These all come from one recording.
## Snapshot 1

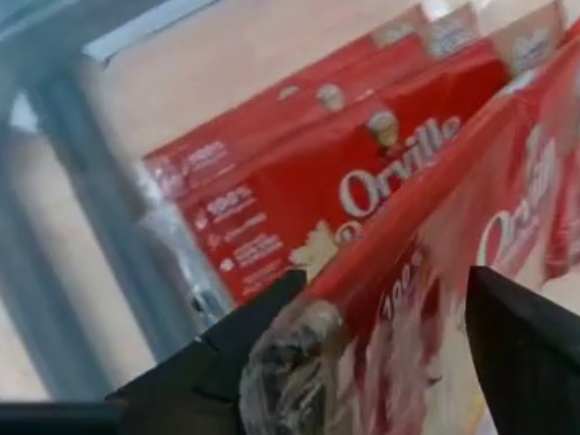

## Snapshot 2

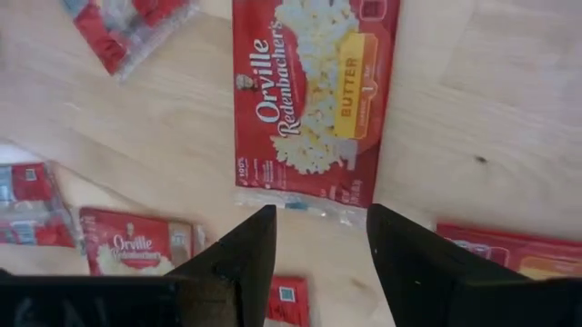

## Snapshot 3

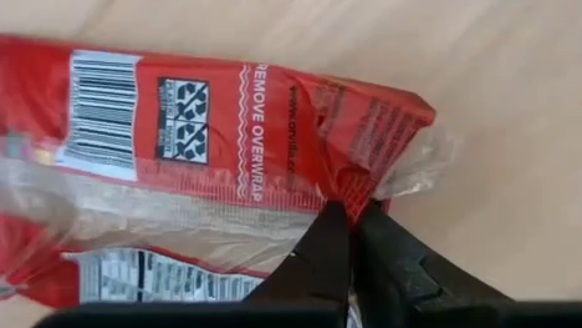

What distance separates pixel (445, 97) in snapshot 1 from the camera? Roughly 17.6 centimetres from the viewpoint.
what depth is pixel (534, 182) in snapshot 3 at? 13.0 centimetres from the camera.
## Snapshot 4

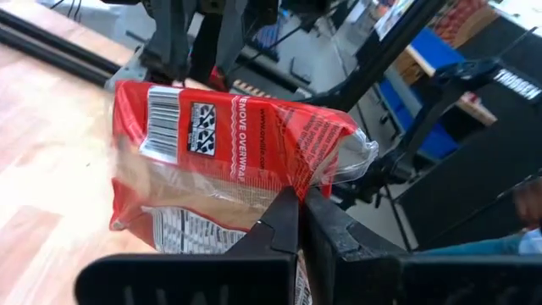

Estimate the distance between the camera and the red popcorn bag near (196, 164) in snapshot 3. 12.3 centimetres.
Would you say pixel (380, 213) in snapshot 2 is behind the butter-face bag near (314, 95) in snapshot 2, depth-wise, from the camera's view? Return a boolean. False
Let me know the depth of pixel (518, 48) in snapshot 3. I'd estimate 12.3 centimetres.
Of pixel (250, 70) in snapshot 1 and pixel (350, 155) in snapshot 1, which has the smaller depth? The nearer one is pixel (350, 155) in snapshot 1.
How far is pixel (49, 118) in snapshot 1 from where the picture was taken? The camera is 27.1 centimetres from pixel (49, 118) in snapshot 1.
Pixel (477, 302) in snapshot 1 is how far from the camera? Approximately 9.4 centimetres.
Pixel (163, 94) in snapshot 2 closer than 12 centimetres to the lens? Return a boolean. False
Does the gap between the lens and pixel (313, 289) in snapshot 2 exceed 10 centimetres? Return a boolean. True
